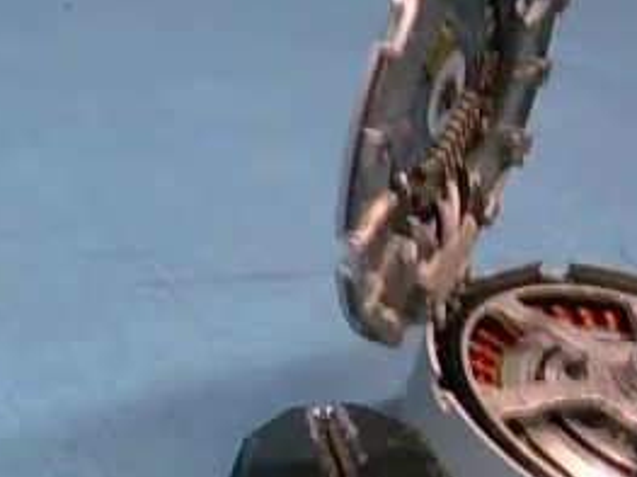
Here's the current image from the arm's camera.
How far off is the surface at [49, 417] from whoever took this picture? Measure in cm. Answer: Around 19.5 centimeters.
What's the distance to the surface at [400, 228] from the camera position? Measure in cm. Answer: Around 17.2 centimeters.
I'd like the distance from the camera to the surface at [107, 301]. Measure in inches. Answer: Around 9.2 inches.
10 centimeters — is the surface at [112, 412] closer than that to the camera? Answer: No.
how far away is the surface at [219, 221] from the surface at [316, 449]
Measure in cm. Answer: Around 19.7 centimeters.
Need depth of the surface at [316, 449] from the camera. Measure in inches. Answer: Around 3.4 inches.
